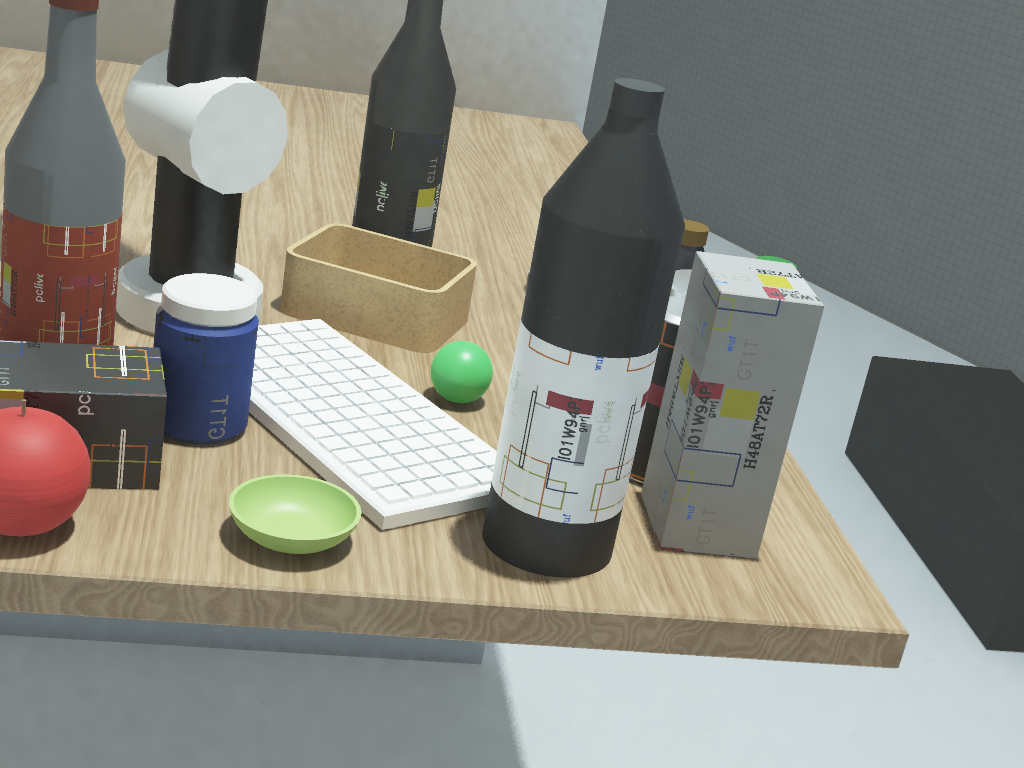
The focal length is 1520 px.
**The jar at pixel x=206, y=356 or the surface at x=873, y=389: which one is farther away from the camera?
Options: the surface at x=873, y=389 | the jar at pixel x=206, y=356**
the surface at x=873, y=389

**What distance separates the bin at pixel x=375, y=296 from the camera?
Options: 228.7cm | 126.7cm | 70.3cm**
126.7cm

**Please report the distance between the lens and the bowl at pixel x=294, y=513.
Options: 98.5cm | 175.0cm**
98.5cm

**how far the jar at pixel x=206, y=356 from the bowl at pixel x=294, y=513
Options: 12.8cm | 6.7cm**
12.8cm

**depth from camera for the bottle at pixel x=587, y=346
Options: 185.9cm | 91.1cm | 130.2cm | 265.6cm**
91.1cm

